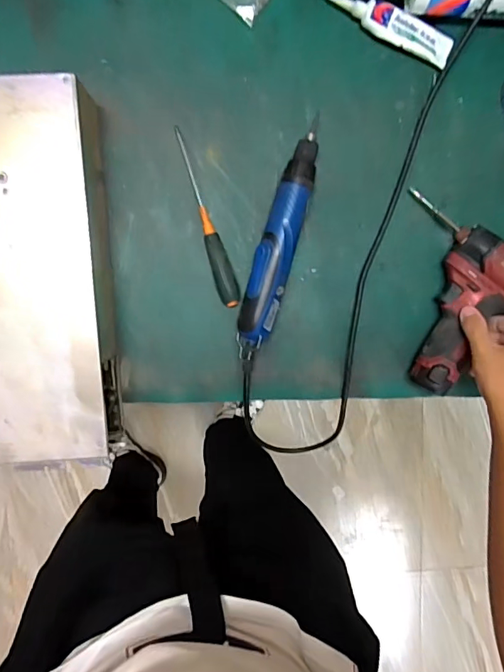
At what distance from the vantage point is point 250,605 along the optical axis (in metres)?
0.44

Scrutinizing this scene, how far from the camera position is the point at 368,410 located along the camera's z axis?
1330 mm

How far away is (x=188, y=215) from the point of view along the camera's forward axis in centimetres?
54.9

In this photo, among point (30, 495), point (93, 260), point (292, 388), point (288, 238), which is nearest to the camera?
point (93, 260)

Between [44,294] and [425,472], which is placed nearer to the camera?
[44,294]

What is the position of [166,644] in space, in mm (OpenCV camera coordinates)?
(-71, 255, 384)

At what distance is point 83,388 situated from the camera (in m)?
0.48

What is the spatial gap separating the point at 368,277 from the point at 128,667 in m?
0.45

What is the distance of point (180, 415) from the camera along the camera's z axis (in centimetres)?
130.6

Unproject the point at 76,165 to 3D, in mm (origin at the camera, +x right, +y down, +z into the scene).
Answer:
(-173, -168, 456)

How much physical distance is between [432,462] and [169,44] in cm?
125.2

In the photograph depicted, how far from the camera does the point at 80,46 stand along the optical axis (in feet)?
1.69

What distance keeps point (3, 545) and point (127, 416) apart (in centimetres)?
51.3

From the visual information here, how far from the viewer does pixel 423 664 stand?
142.0 centimetres

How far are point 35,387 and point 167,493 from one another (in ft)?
2.95

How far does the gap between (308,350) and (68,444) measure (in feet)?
0.96

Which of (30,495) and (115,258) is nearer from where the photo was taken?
(115,258)

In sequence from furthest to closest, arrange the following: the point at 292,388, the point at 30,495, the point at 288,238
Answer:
the point at 30,495, the point at 292,388, the point at 288,238

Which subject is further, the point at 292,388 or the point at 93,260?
the point at 292,388

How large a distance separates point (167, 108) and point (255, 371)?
0.32 meters

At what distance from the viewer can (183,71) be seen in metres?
0.53

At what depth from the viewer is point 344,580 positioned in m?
0.63

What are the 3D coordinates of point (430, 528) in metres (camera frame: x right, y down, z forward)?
(0.528, 0.569, 1.383)
